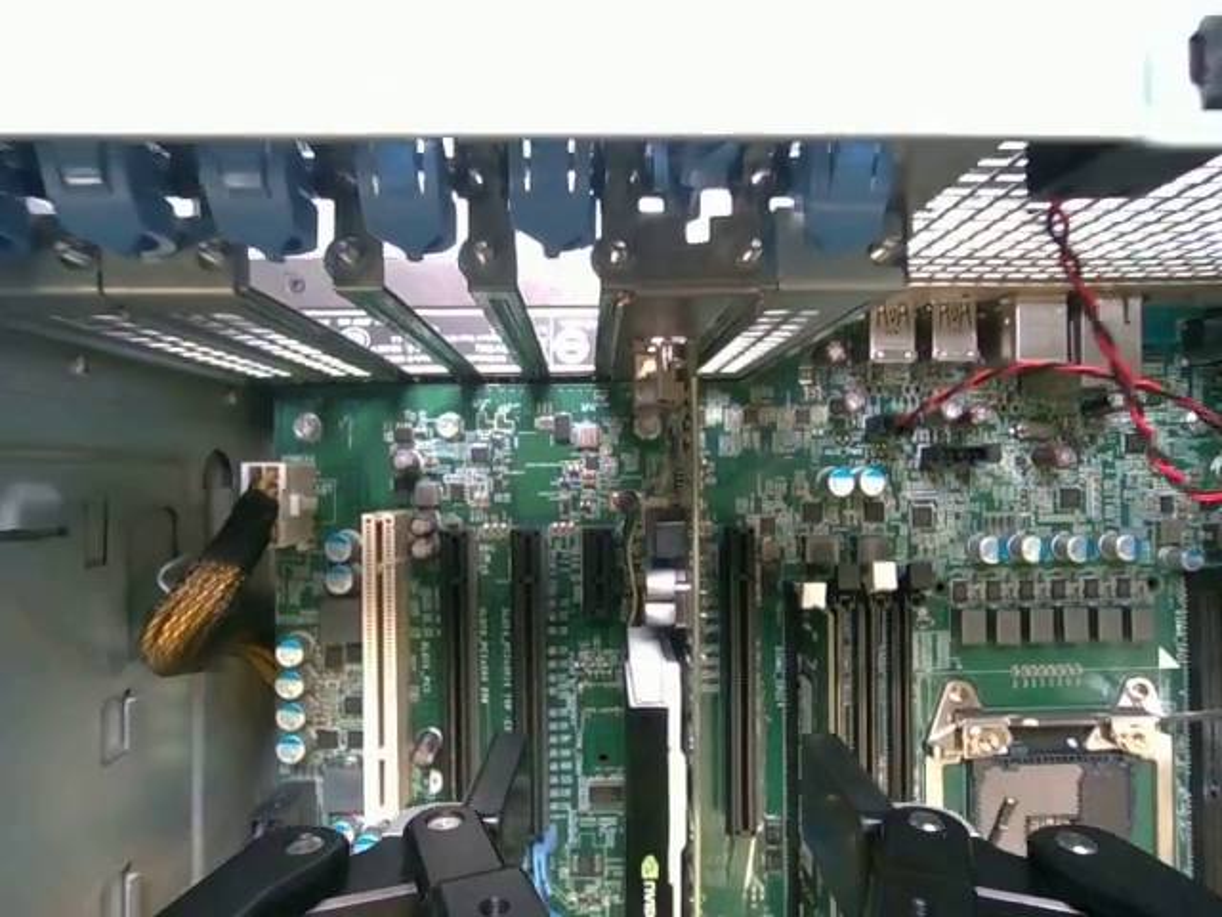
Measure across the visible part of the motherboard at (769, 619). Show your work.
Actual size: about 27.4 cm
Edges: (278, 624), (1191, 615)
Size in pixels = sqrt((1191 - 278)^2 + (624 - 615)^2) = 913 px
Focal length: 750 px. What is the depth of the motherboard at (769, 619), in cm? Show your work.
Distance from the camera = focal length * actual size / size in pixels = 750 * 27.4 / 913 = 22.5 cm
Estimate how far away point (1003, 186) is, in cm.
12.7
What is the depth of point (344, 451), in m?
0.220
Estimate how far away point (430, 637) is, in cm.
22.0
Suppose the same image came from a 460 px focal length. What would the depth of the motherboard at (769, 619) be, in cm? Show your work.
Distance from the camera = focal length * actual size / size in pixels = 460 * 27.4 / 913 = 13.8 cm
